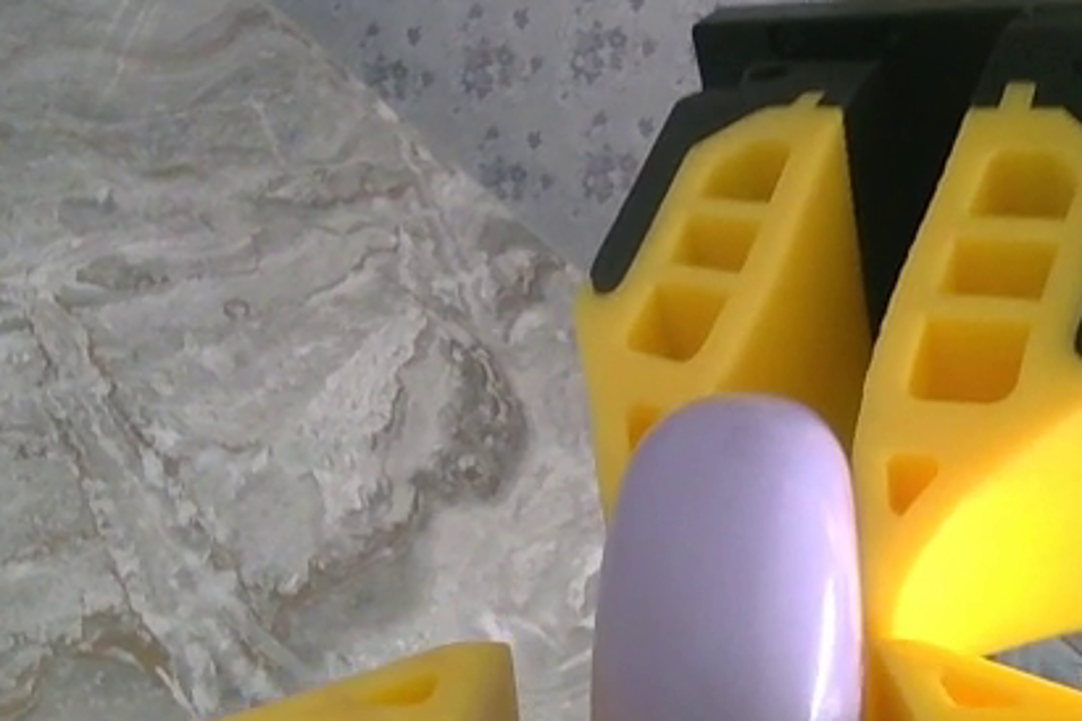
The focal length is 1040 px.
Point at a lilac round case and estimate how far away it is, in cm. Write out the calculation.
Pixel: (727, 603)
Edge pixels: (593, 668), (859, 668)
Span in the image = 859 − 593 = 266 px
Real span ≈ 1.9 cm
Depth = focal length × real span ÷ span in the image = 1040 × 1.9 ÷ 266 = 7.4 cm
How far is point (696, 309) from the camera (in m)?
0.121
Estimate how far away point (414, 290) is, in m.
0.580
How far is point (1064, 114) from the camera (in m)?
0.117
